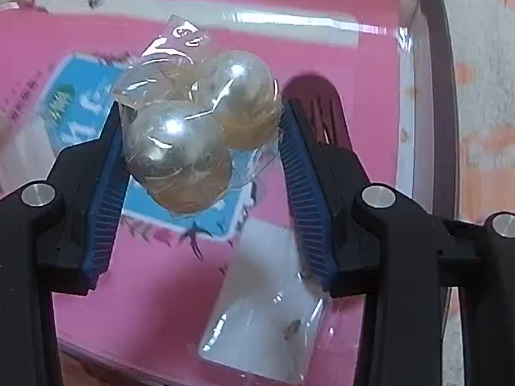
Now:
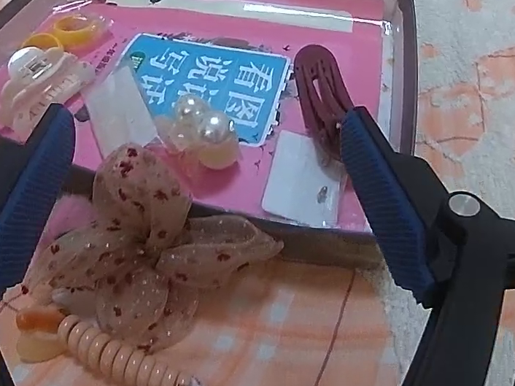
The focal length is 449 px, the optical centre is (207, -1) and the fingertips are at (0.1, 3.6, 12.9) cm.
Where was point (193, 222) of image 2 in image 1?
out of view
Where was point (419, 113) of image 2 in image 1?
[460, 180]
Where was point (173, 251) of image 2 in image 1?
out of view
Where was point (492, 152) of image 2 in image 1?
out of view
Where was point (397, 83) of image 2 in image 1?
[423, 128]
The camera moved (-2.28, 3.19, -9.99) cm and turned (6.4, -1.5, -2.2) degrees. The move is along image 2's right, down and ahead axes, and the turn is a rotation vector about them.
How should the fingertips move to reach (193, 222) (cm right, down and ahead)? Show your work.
Match in image 1: out of view, so can't triangulate
Depth by eye ≈ 17.6 cm
Right of the camera ≈ -0.6 cm
Down from the camera ≈ 9.6 cm
Offset = (right, down, depth) − fingertips = (-0.6, 9.6, 17.6) − (0.1, 3.6, 12.9) = (-0.7, 6.0, 4.7) cm
Is that point where the fingertips would close? no
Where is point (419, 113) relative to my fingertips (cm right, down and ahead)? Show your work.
Match in image 1: (460, 180)
Lens distortion: too large to triangulate
Depth by eye ≈ 25.9 cm
Right of the camera ≈ 13.7 cm
Down from the camera ≈ 7.3 cm
Offset = (right, down, depth) − fingertips = (13.7, 7.3, 25.9) − (0.1, 3.6, 12.9) = (13.6, 3.7, 13.0) cm
Is that point where the fingertips would close? no
